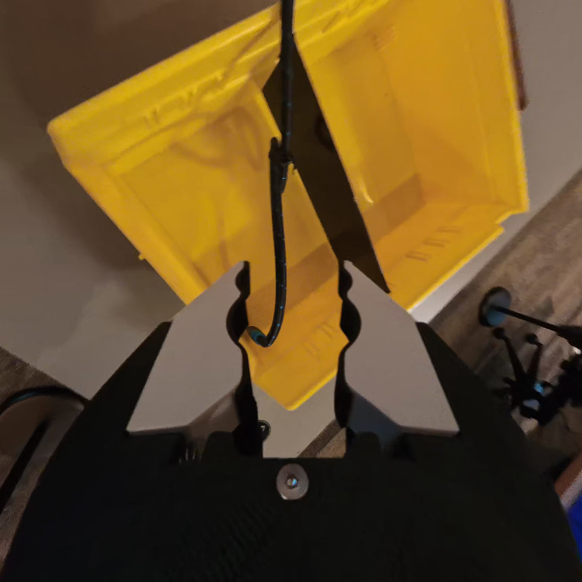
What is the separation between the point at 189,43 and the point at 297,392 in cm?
27.8

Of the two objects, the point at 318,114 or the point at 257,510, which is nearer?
the point at 257,510

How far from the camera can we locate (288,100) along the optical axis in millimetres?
157

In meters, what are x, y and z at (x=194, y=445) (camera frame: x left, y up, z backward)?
(0.022, -0.036, -0.065)

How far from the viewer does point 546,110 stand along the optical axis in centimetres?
37.5

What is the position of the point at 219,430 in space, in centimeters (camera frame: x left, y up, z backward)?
(1.8, -3.4, -7.0)

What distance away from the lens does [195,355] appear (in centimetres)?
8.2

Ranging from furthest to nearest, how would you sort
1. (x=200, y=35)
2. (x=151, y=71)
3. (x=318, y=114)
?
(x=200, y=35), (x=318, y=114), (x=151, y=71)

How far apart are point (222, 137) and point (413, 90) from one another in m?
0.187

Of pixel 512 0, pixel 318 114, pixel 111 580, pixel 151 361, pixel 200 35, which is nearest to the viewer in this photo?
pixel 111 580

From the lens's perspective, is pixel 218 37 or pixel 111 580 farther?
pixel 218 37

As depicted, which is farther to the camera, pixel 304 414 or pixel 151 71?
pixel 304 414

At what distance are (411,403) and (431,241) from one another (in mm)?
248

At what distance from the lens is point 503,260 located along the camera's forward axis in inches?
61.21

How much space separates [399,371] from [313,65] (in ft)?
0.915

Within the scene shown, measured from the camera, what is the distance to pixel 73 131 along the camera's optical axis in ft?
0.416

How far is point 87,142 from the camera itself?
5.63 inches

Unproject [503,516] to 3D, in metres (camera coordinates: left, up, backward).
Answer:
(-0.037, -0.039, -0.048)

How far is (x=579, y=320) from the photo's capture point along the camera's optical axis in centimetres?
209.8

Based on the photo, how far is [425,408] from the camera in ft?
0.217

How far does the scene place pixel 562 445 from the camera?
114.3 centimetres

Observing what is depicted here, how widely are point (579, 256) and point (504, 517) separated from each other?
2.653 m

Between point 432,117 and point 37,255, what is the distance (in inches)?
14.07
